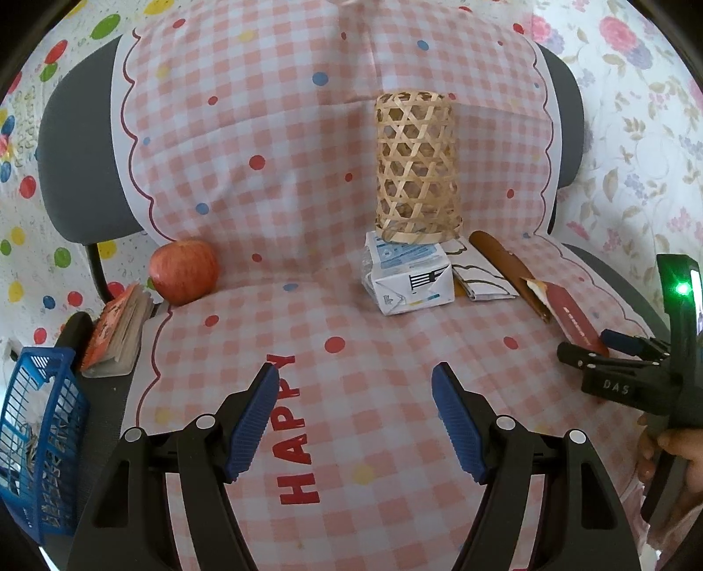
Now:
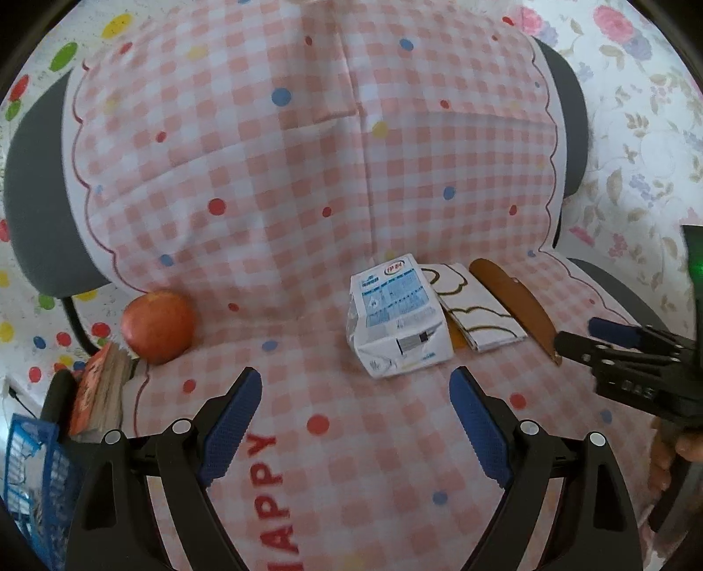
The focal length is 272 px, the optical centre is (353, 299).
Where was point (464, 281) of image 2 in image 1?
[463, 247]
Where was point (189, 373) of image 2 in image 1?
[212, 310]
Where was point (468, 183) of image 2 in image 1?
[469, 165]
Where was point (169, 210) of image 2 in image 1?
[212, 163]
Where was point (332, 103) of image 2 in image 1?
[359, 88]
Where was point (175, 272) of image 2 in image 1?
[206, 222]
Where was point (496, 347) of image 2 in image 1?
[491, 299]
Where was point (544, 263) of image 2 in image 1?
[538, 244]
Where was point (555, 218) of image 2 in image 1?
[549, 205]
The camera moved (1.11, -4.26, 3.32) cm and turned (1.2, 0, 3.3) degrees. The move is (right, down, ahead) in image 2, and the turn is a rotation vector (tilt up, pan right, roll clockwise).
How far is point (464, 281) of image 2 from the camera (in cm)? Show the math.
In image 1: (463, 247)
Lens distortion: too large to triangulate
Depth ~ 26.8 cm
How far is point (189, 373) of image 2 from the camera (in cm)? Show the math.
In image 1: (212, 310)
Lens distortion: too large to triangulate
Depth ~ 20.5 cm
